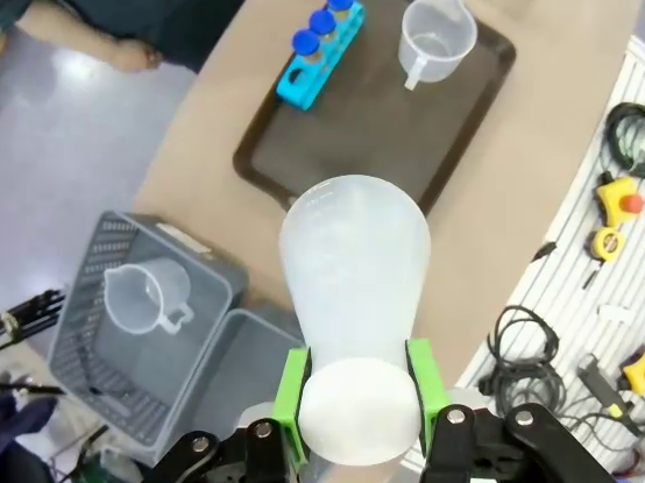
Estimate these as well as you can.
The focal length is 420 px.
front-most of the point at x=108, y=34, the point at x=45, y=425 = point at x=108, y=34
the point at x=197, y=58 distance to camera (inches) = 34
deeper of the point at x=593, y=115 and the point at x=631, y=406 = point at x=631, y=406
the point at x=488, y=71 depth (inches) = 23
